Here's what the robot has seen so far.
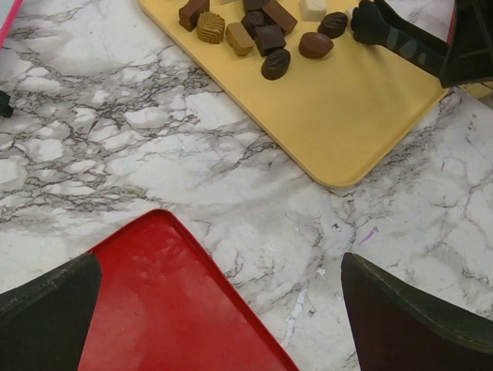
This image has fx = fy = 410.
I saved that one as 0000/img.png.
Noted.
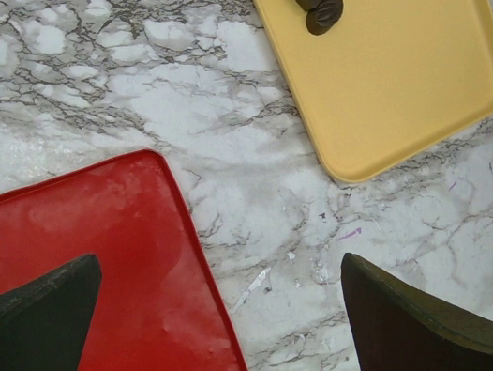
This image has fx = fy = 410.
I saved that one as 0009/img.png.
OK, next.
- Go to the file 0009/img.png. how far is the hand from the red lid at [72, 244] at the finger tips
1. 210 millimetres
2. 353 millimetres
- 1
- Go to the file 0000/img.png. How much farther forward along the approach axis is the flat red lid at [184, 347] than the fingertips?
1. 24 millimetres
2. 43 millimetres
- 2
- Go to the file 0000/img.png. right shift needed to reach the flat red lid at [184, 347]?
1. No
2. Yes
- 1
